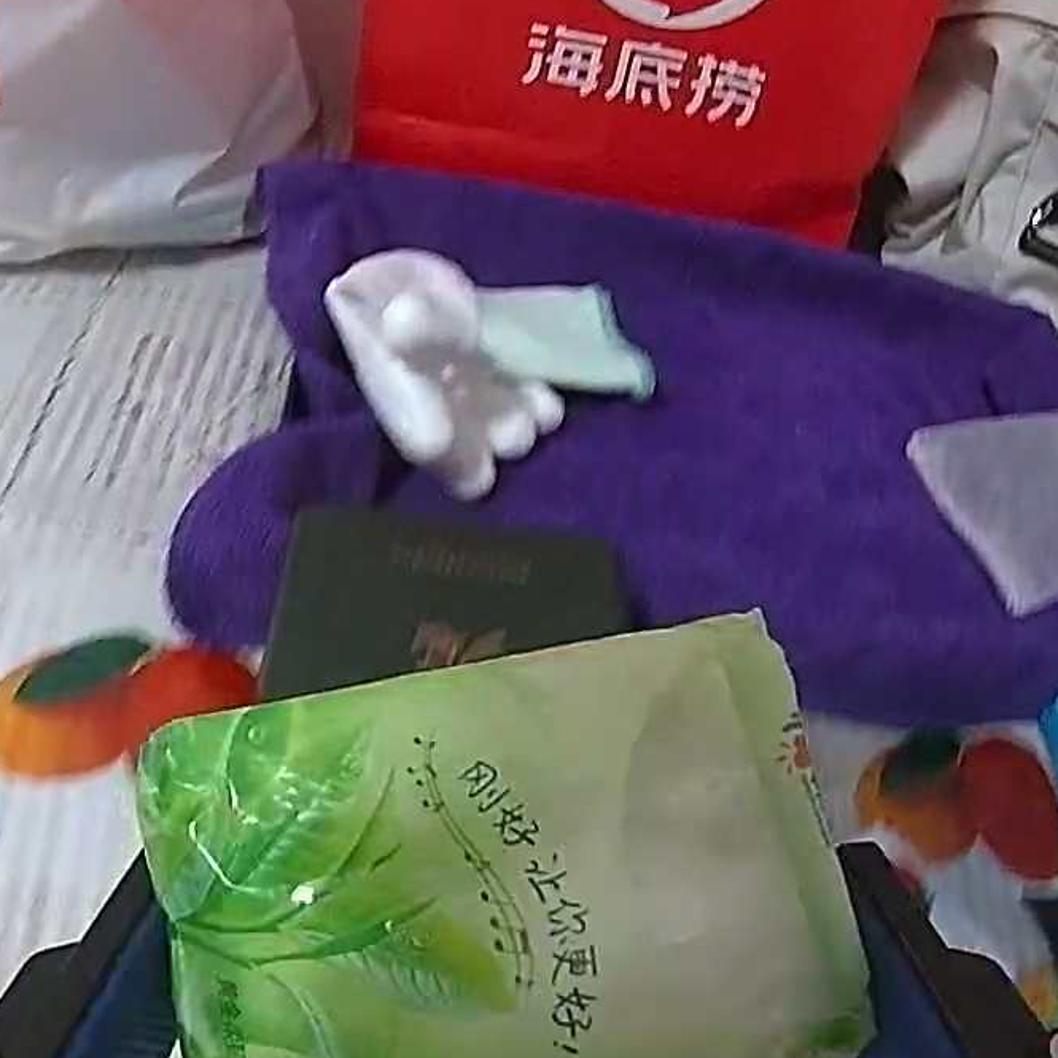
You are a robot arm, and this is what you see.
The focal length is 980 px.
Q: Suppose you list the objects from nearest to farthest relative to the camera. Is the white glove located at (409, 315) listed later than the green tissue pack located at (514, 912)?
A: yes
Q: Suppose you stand behind the camera facing the same way. Which shoulder, right or left, is the purple towel located at (762, 481) closer to?
A: right
